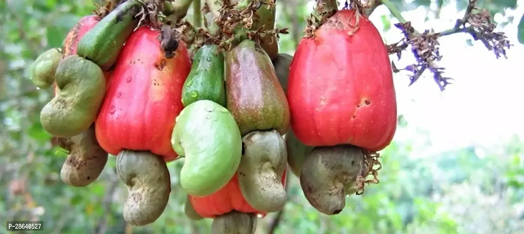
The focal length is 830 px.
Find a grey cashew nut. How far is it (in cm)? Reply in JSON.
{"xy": [263, 170], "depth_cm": 35.7}
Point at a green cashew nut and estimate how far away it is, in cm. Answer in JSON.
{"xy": [206, 147], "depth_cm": 34.0}
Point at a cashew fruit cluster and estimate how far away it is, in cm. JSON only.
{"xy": [340, 109], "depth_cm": 36.3}
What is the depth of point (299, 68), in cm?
37.9
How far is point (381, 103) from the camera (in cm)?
36.8
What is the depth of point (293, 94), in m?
0.38
